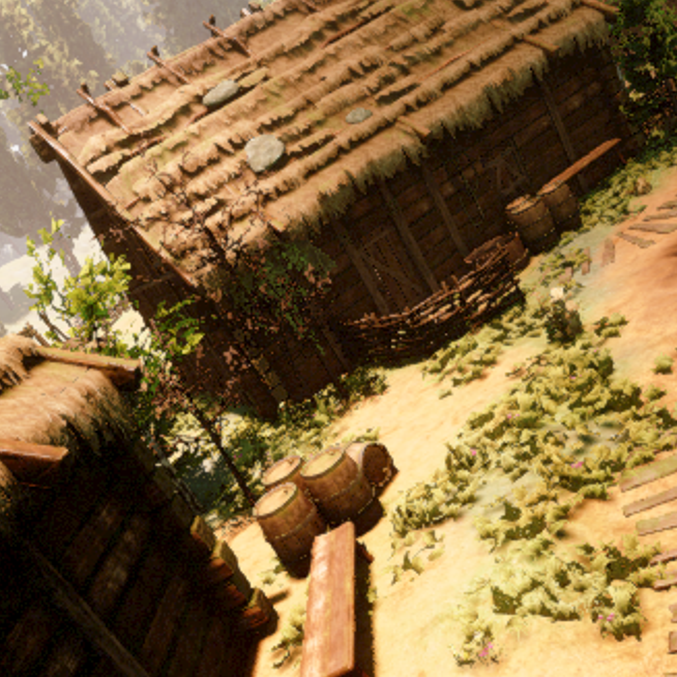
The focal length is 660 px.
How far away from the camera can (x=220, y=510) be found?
11931 mm

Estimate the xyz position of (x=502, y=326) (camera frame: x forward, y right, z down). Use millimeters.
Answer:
(11924, 2900, -150)

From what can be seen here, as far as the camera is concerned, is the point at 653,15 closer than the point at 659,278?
No

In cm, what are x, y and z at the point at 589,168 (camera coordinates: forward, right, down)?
(1788, 643, -421)

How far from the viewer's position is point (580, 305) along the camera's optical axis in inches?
442

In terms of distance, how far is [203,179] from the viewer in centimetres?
1478

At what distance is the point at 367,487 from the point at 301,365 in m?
6.62

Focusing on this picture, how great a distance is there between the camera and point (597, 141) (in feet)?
59.0

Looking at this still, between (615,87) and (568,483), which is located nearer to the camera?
(568,483)

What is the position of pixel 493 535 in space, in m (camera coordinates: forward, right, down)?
(6.49, 1.57, 2.01)

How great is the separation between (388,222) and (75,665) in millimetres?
12357

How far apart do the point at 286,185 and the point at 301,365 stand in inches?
151

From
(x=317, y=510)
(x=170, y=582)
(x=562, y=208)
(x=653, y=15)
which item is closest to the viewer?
(x=170, y=582)

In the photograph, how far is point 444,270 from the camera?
1605 cm

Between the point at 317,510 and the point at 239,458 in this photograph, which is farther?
the point at 239,458

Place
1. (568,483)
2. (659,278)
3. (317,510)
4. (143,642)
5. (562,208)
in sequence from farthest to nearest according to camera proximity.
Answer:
1. (562,208)
2. (659,278)
3. (317,510)
4. (568,483)
5. (143,642)

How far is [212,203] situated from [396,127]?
4.55m

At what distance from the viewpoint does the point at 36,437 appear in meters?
5.21

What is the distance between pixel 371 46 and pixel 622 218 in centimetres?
728

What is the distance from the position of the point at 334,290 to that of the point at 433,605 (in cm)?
958

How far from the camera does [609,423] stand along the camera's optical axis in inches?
302

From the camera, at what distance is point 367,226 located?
15278 millimetres

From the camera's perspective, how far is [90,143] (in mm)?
15703
